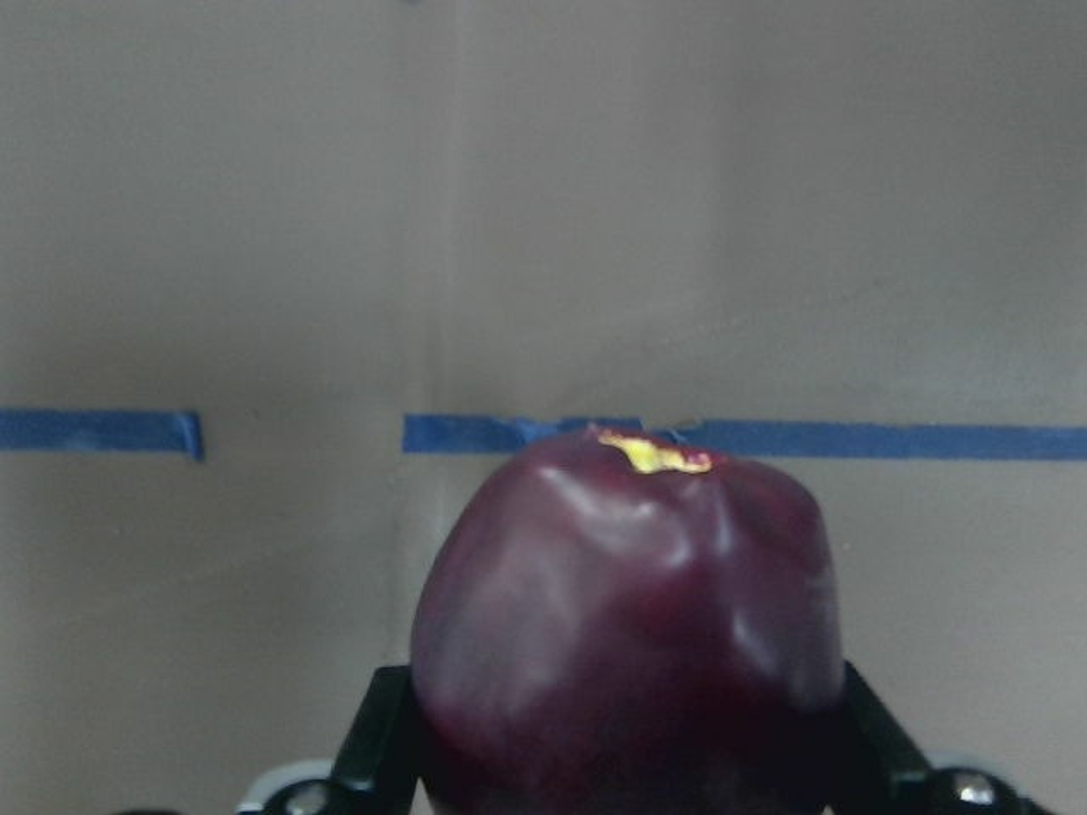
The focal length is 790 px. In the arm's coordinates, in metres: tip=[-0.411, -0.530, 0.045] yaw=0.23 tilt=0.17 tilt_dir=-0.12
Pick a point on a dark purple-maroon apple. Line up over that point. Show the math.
Dark purple-maroon apple: pixel (629, 646)
Where the gripper would land: (609, 692)
Error right in the picture ≈ -0.003 m
Error up in the picture ≈ 0.024 m
Picture right, in the arm's axes = (cos(yaw), sin(yaw)) = (cos(0.23), sin(0.23)) = (0.974, 0.228)
Picture up, in the arm's axes = (-sin(yaw), cos(yaw)) = (-0.228, 0.974)
Move = error right × picture right + error up × picture up = -0.003 × (0.974, 0.228) + 0.024 × (-0.228, 0.974) = (-0.008, 0.023) m
Target = tip + move = (-0.411, -0.530) + (-0.008, 0.023) = (-0.419, -0.507) m
Distance to move = √((-0.008)² + 0.023²) = 0.024 m
Lined up before moving (within 0.02 m)? 0.024 ≥ 0.02, so no
